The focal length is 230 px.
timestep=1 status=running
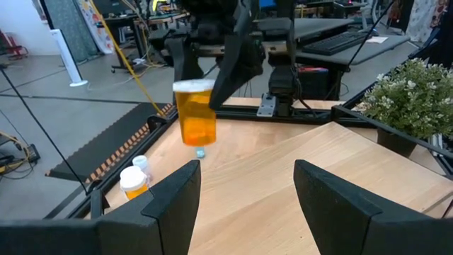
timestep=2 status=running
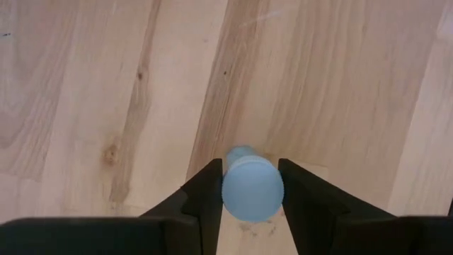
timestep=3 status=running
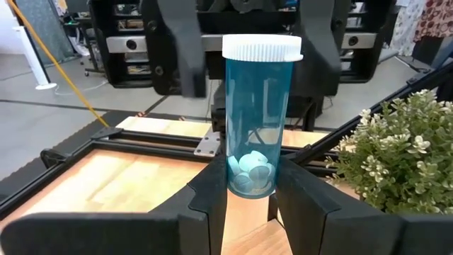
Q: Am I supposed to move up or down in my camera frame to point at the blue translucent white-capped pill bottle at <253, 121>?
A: Up
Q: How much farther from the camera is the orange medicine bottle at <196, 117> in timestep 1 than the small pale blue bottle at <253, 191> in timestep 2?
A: 0.138 m
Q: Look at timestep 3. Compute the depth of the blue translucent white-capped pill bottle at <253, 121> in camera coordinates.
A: Approx. 0.087 m
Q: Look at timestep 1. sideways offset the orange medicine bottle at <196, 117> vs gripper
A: Left by 0.043 m
